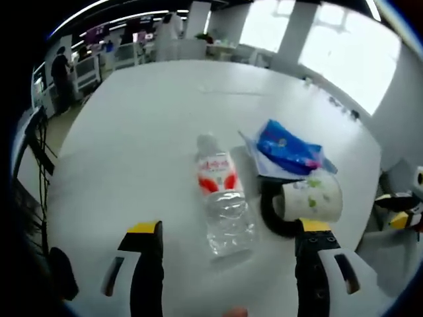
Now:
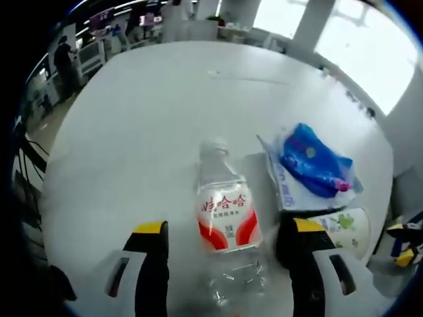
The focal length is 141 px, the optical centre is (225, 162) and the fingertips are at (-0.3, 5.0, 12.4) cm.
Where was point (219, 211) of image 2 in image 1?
[212, 169]
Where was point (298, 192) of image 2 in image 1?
[273, 168]
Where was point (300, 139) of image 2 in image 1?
[272, 132]
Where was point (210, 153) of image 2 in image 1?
[204, 141]
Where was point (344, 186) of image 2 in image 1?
[314, 164]
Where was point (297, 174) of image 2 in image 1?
[272, 156]
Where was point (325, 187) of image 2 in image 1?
[298, 166]
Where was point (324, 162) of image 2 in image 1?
[295, 148]
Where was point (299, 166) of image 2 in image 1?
[273, 151]
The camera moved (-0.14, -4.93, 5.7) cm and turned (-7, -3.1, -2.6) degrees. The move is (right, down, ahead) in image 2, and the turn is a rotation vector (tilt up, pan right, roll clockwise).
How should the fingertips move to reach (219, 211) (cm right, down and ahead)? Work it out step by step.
In image 1: (212, 169)
Lens distortion: small
Without the rotation = (212, 169) rotated by (7, 3.1, 2.6) degrees = (220, 151)
Shift in y = 151 - 211 = -60 px
Pixels from centre = 151 - 162 = -11 px
Depth = (focal length * move down - pixels from centre * move ahead) / shift = (141 * (-4.93) - (-11) * 5.7) / (-60) = (-695.13 - (-62.7)) / (-60) = -632.43 / (-60) = 10.5 cm
Right of the camera: about -0.4 cm
Down from the camera: about 3.8 cm
From the fingertips = (right, down, depth) - fingertips = (-0.4, 3.8, 10.5) - (-0.3, 5.0, 12.4) = (-0.1, -1.2, -1.9) cm
Is that point where the fingertips would close? maybe
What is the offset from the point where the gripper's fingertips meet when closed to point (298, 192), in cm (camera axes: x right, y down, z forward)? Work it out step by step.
In image 1: (273, 168)
Lens distortion: too large to triangulate
Depth: about 15.1 cm
Right of the camera: about 8.8 cm
Down from the camera: about 3.6 cm
From the fingertips = (right, down, depth) - fingertips = (8.8, 3.6, 15.1) - (-0.3, 5.0, 12.4) = (9.1, -1.4, 2.7) cm
Is that point where the fingertips would close? no
